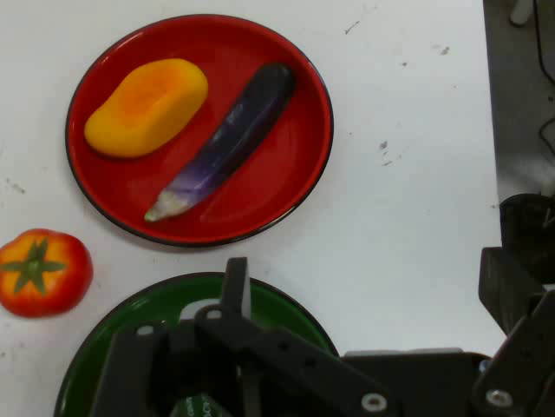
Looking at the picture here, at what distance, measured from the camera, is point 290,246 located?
45.9 centimetres

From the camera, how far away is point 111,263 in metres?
0.448

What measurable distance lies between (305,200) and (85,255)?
0.193m

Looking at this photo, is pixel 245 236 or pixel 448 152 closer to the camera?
pixel 245 236

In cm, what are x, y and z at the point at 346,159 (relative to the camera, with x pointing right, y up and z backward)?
(6.5, 4.6, -49.4)

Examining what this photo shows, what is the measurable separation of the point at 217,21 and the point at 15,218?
10.10 inches

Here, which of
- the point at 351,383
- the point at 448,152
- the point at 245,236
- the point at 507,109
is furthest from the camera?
the point at 507,109

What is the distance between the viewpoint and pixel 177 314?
41.1cm

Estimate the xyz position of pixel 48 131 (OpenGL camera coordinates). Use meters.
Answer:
(-0.214, 0.071, -0.495)

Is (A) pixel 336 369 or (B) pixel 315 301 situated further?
(B) pixel 315 301

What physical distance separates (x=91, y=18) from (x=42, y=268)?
0.283 m

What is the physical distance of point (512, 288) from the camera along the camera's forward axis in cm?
15.5

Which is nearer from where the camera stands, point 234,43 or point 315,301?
point 315,301

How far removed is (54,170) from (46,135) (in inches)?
1.54

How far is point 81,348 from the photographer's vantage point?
0.392 metres

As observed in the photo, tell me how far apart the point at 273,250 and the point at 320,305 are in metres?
0.062

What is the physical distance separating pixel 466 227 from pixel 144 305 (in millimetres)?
285

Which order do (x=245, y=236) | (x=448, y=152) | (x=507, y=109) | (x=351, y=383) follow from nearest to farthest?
(x=351, y=383) → (x=245, y=236) → (x=448, y=152) → (x=507, y=109)

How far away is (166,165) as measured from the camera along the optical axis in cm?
48.4

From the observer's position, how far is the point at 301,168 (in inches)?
18.84

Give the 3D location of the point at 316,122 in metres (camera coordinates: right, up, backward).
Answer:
(0.036, 0.078, -0.481)

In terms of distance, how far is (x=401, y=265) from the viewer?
455 millimetres

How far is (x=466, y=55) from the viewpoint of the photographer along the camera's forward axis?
0.545 meters
